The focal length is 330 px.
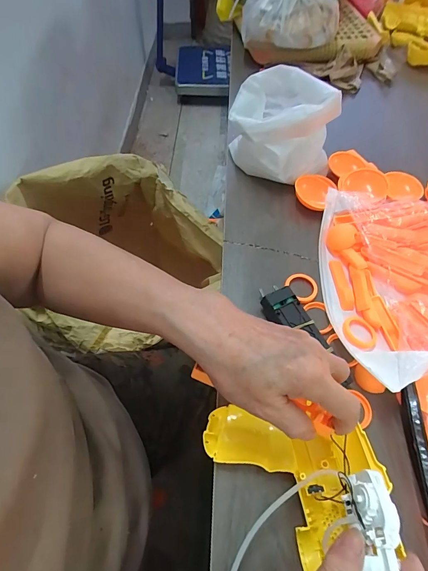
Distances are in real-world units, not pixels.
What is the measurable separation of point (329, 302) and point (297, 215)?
0.13m

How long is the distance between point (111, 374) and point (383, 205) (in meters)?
0.41

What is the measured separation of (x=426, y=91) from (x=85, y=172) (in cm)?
65.2

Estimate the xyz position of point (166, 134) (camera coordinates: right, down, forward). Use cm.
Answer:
(-23.0, -73.8, 163.9)

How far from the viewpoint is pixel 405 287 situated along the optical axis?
0.36 metres

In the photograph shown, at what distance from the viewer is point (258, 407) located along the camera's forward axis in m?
0.21

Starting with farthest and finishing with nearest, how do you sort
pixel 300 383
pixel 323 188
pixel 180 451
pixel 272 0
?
1. pixel 272 0
2. pixel 180 451
3. pixel 323 188
4. pixel 300 383

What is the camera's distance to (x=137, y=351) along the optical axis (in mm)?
514

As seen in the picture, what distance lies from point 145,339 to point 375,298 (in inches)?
12.92

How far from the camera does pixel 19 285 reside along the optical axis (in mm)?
262

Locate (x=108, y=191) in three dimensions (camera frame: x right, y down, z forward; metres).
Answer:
(-0.218, -0.195, 0.693)

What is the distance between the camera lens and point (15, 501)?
15.5cm

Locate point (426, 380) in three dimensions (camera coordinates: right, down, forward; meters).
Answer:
(0.183, 0.082, 0.282)

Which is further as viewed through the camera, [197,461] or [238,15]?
[238,15]

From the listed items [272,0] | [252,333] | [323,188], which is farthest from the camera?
[272,0]

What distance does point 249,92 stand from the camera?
1.416 feet

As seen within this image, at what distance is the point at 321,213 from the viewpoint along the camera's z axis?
16.16 inches

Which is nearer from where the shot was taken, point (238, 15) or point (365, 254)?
point (365, 254)

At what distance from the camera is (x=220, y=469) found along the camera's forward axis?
271 millimetres

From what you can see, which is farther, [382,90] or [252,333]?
[382,90]

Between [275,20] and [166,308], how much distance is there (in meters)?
0.56

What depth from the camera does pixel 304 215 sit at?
0.42 metres

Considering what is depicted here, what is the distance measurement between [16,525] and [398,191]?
0.48 metres
